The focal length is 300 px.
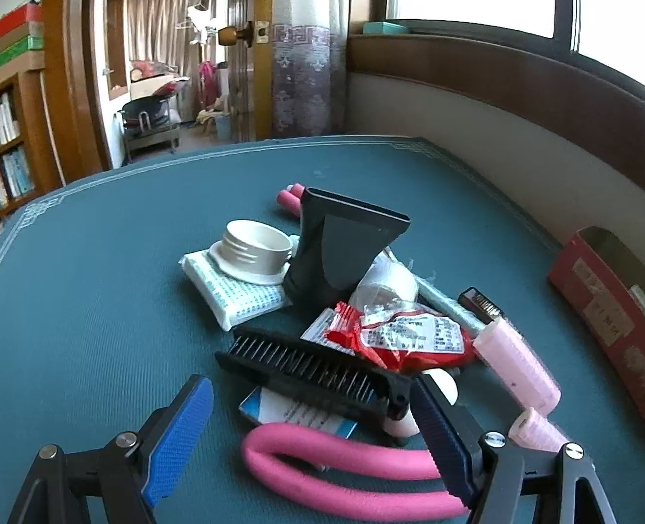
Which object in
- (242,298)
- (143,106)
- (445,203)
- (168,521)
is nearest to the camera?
(168,521)

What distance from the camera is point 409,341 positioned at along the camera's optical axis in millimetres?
139

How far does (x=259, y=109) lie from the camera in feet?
1.976

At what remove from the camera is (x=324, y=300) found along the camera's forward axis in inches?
7.29

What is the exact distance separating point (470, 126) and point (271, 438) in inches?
20.53

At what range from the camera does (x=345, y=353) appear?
0.451 ft

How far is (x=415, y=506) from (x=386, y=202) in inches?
12.29

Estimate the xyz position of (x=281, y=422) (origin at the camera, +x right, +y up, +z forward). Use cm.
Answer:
(-1.8, -7.1, 11.9)

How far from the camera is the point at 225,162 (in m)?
0.407

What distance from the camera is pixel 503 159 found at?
15.50 inches

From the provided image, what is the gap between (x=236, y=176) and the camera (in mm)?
375

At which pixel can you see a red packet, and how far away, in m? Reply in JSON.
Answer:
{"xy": [404, 339], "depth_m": 0.139}

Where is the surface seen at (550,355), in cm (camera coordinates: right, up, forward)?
(19.4, -7.2, 19.2)

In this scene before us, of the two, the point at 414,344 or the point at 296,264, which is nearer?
the point at 414,344

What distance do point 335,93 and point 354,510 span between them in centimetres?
82.1

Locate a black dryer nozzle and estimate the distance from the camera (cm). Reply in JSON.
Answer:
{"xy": [335, 246], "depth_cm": 17.1}

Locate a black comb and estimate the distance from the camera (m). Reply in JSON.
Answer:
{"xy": [310, 373], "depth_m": 0.134}

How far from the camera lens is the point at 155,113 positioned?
2.324 m

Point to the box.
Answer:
(620, 324)

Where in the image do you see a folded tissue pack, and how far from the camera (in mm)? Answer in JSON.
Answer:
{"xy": [231, 290], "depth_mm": 183}

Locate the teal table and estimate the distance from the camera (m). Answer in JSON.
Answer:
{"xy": [84, 295], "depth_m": 0.203}

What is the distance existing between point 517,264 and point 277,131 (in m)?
0.558

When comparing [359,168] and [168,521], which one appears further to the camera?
[359,168]
